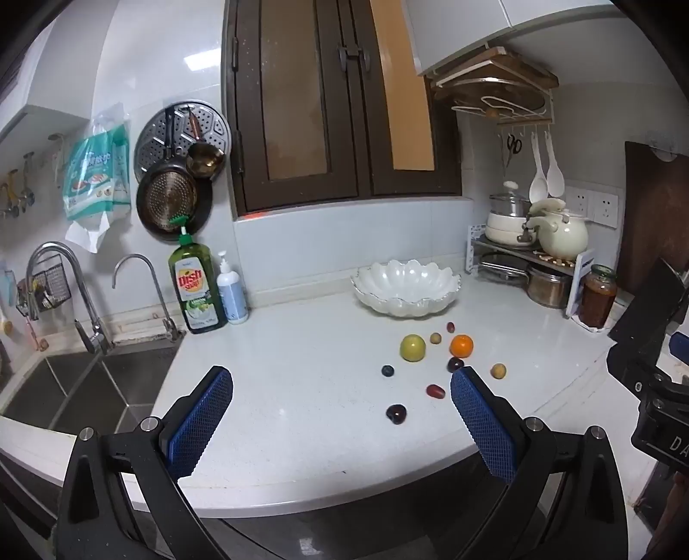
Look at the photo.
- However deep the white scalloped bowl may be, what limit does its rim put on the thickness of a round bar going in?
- 26.6 centimeters.
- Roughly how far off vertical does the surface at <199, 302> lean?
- 1°.
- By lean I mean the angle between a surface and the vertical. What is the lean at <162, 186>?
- 2°.
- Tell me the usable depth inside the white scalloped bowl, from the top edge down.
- 6.2 centimeters.
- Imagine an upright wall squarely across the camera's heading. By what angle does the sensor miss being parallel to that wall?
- 20°.
